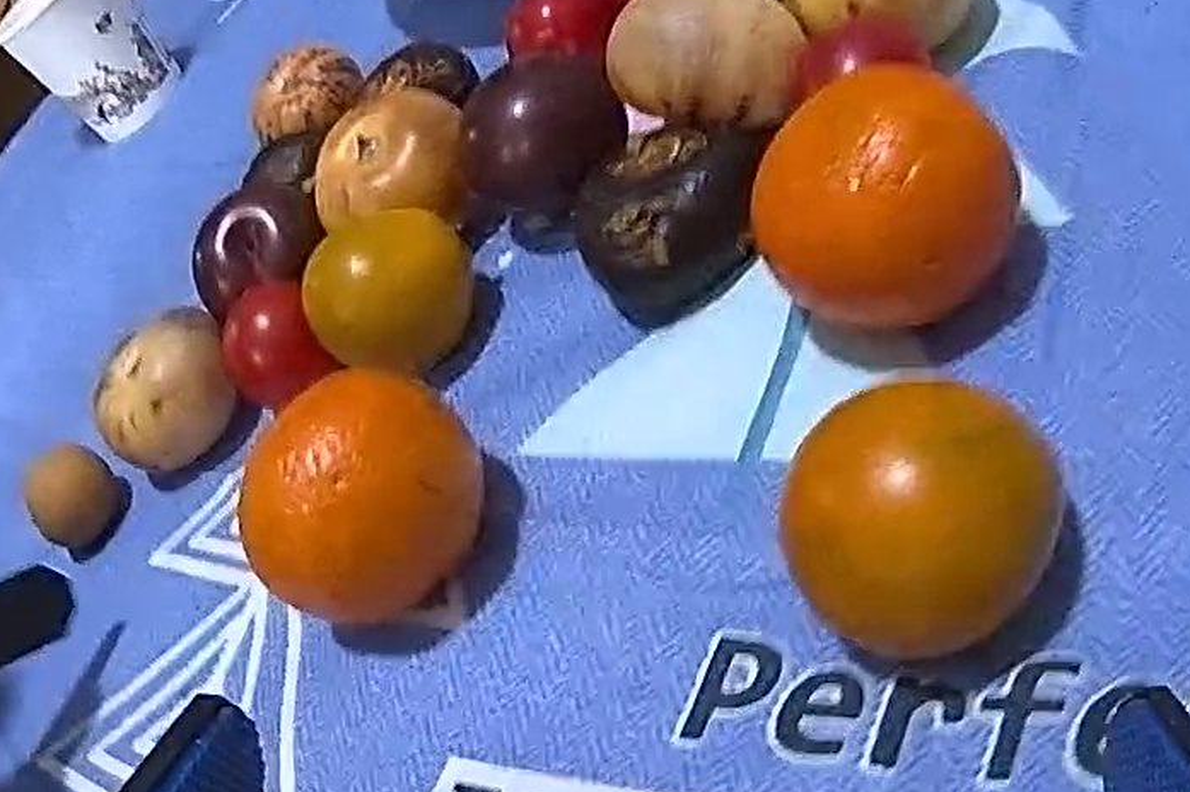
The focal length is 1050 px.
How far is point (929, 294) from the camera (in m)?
0.165
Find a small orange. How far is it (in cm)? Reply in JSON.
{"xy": [361, 485], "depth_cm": 16.8}
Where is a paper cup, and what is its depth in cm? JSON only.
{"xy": [77, 31], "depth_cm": 40.5}
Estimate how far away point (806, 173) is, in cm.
16.6
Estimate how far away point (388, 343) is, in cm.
21.9
